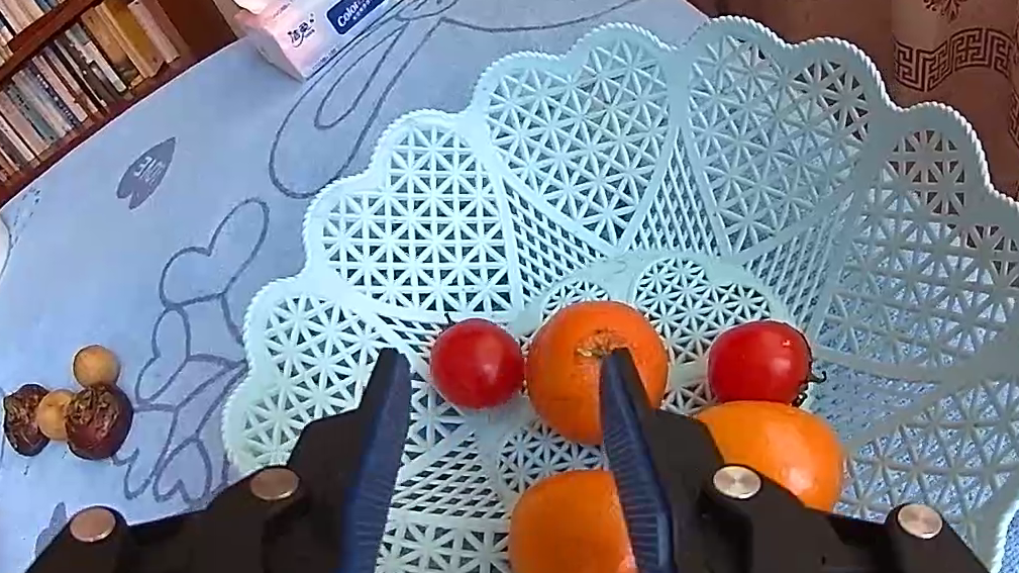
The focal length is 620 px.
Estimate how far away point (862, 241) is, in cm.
16.0
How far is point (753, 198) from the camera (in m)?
0.194
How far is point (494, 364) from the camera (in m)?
0.172
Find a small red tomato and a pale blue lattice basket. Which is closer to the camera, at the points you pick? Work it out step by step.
Small red tomato: at (475, 359), depth ≈ 17.2 cm
Pale blue lattice basket: at (733, 176), depth ≈ 19.9 cm
Depths: 17.2 < 19.9
Closer to the camera: small red tomato
